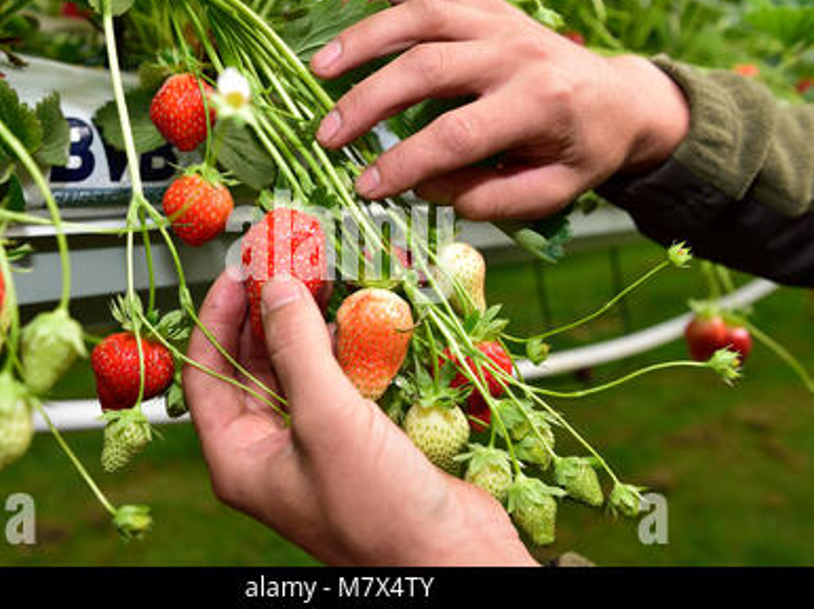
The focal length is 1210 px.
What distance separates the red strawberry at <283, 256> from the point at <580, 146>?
They're about 146 mm apart.
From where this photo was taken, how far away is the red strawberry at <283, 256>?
Somewhere near 474 mm.
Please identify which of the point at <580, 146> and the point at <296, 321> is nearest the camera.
The closer one is the point at <296, 321>.
